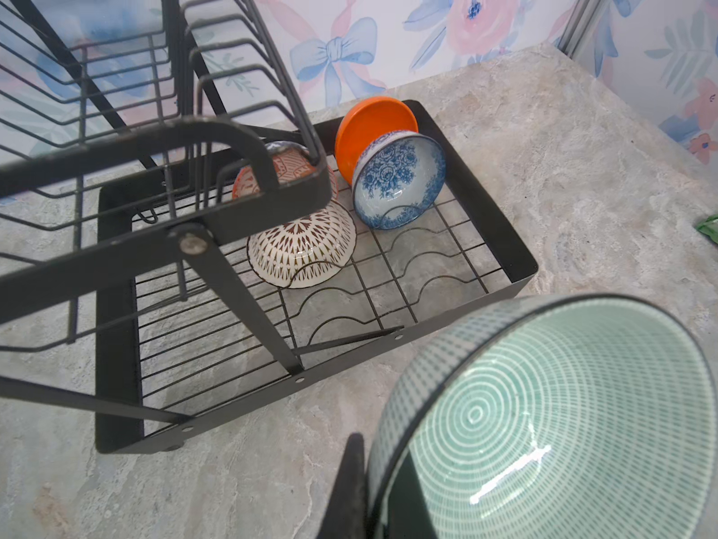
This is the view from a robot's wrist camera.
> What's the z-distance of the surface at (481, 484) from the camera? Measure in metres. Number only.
0.121
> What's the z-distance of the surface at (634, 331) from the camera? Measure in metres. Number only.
0.091
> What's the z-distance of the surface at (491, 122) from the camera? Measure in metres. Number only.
0.501
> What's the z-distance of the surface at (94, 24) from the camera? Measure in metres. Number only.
0.360
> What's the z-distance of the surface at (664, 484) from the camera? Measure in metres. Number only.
0.095
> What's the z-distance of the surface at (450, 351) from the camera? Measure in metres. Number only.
0.075
